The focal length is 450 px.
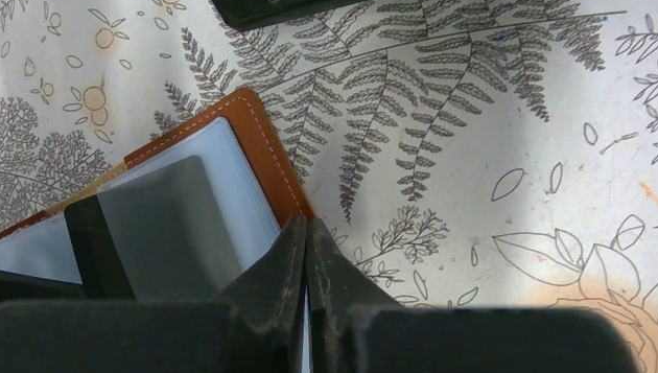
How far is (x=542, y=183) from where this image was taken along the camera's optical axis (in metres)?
0.135

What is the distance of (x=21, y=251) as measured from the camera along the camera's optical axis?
163mm

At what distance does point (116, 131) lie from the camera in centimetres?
17.4

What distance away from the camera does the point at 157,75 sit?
0.548 ft

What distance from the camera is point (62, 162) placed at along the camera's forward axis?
0.601 ft

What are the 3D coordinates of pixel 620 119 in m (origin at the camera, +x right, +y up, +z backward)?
(0.081, 0.019, -0.128)

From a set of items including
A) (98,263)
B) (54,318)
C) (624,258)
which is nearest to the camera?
(54,318)

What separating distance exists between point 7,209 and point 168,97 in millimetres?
98

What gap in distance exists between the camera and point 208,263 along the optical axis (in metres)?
0.159

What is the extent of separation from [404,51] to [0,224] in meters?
0.190

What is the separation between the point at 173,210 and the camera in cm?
16.1

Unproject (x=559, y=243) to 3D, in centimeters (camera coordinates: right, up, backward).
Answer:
(6.8, -1.7, -13.6)

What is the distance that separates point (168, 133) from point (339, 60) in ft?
0.230

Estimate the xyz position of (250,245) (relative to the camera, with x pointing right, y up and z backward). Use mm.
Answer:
(-28, -20, -157)

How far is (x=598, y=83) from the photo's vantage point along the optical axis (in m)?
0.129

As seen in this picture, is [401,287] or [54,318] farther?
[401,287]

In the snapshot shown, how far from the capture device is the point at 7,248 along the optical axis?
0.542 ft

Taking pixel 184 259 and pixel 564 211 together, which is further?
pixel 184 259

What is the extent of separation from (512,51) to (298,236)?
0.272ft

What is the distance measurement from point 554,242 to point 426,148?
4.6 centimetres

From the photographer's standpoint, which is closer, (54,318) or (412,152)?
(54,318)

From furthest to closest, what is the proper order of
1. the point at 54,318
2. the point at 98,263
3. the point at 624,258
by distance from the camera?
the point at 98,263, the point at 624,258, the point at 54,318

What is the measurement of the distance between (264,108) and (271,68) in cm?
1.4
